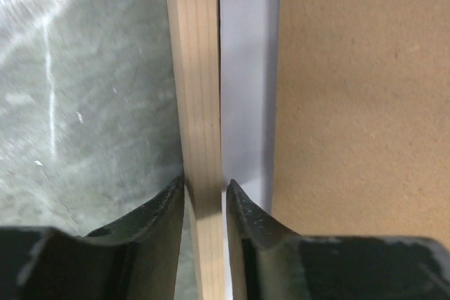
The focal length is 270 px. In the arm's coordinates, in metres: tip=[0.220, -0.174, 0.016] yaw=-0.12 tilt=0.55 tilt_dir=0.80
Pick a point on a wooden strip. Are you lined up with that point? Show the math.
Wooden strip: pixel (194, 24)
Spot straight below the gripper: (205, 183)
Gap right in the image ≈ -0.005 m
Gap up in the image ≈ 0.080 m
Image right, in the arm's axes = (cos(yaw), sin(yaw)) = (cos(-0.12), sin(-0.12)) = (0.993, -0.120)
Image up, in the arm's axes = (-sin(yaw), cos(yaw)) = (0.120, 0.993)
Move = gap right · image right + gap up · image up = -0.005 · (0.993, -0.120) + 0.080 · (0.120, 0.993) = (0.005, 0.080) m
Target = tip + move = (0.220, -0.174) + (0.005, 0.080) = (0.225, -0.094) m
Length of the move = √(0.005² + 0.080²) = 0.080 m
Lined up (within 0.02 m)? 0.080 ≥ 0.02, so no
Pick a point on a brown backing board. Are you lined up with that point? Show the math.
Brown backing board: pixel (378, 159)
Spot straight below the gripper: (205, 183)
Gap right in the image ≈ 0.096 m
Gap up in the image ≈ 0.012 m
Image right, in the arm's axes = (cos(yaw), sin(yaw)) = (cos(-0.12), sin(-0.12)) = (0.993, -0.120)
Image up, in the arm's axes = (-sin(yaw), cos(yaw)) = (0.120, 0.993)
Move = gap right · image right + gap up · image up = 0.096 · (0.993, -0.120) + 0.012 · (0.120, 0.993) = (0.097, 0.000) m
Target = tip + move = (0.220, -0.174) + (0.097, 0.000) = (0.317, -0.174) m
Length of the move = √(0.097² + 0.000²) = 0.097 m
Lined up (within 0.02 m)? 0.097 ≥ 0.02, so no
